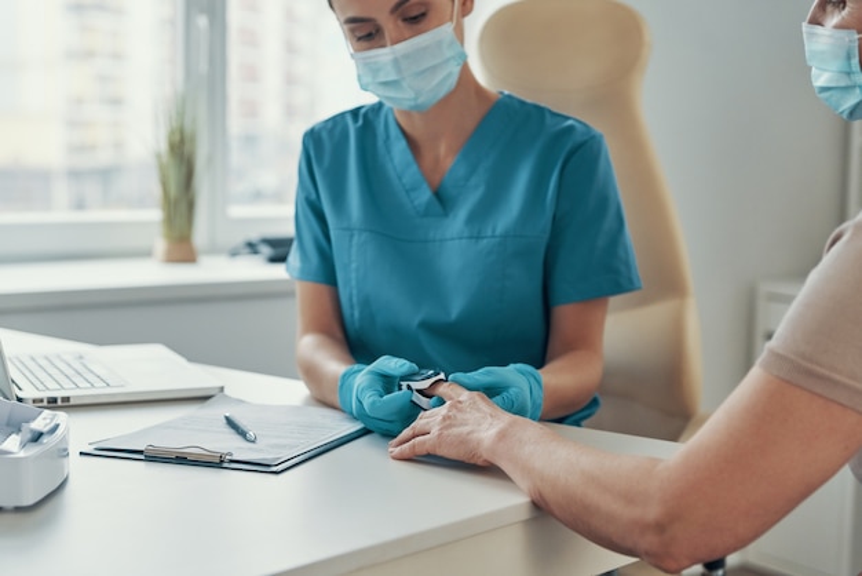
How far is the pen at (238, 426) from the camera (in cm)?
128.5
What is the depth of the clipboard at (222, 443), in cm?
126.1
